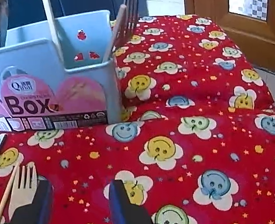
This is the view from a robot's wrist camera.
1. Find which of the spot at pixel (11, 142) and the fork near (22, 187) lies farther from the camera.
I'd go with the spot at pixel (11, 142).
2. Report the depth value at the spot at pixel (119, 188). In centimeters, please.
About 11.0 cm from the camera.
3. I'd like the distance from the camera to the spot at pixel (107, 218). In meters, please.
Its depth is about 0.165 m.
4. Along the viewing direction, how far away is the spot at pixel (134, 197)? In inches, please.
About 7.0 in.
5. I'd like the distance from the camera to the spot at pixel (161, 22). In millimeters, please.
Around 468 mm.
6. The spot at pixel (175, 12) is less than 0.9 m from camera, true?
no
